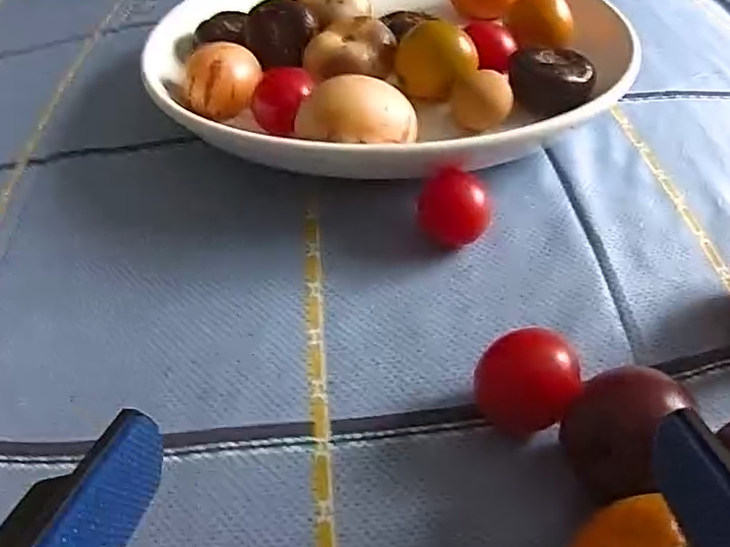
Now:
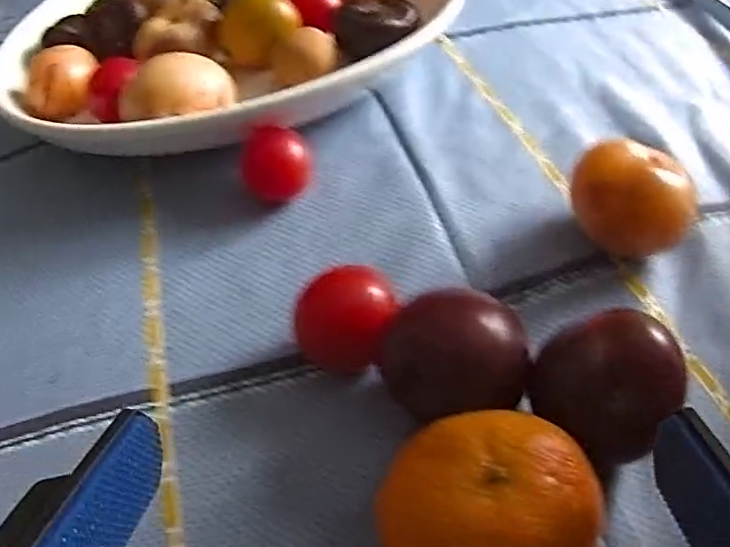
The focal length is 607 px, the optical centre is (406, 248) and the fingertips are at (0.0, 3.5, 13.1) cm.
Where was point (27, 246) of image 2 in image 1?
[172, 246]
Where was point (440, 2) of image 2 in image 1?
[618, 64]
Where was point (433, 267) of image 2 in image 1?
[601, 335]
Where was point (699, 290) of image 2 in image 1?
out of view
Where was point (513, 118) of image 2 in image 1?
[676, 192]
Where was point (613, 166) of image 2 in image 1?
out of view
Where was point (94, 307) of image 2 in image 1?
[249, 325]
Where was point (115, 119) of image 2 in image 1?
[289, 133]
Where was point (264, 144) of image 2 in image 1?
[445, 185]
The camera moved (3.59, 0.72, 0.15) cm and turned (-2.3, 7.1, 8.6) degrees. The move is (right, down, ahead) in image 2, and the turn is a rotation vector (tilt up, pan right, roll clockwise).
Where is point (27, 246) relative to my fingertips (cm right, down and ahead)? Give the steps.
Match in image 1: (172, 246)
Lens distortion: too large to triangulate
Depth by eye: about 21.4 cm
Right of the camera: about -15.6 cm
Down from the camera: about -0.1 cm
Offset = (right, down, depth) - fingertips = (-15.6, -0.1, 21.4) - (0.0, 3.5, 13.1) = (-15.6, -3.6, 8.3) cm
Between the fingers? no
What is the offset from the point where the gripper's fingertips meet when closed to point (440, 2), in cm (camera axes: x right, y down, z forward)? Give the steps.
Match in image 1: (618, 64)
Lens distortion: too large to triangulate
Depth by eye: about 28.5 cm
Right of the camera: about 1.7 cm
Down from the camera: about -12.3 cm
Offset = (right, down, depth) - fingertips = (1.7, -12.3, 28.5) - (0.0, 3.5, 13.1) = (1.7, -15.8, 15.4) cm
Between the fingers? no
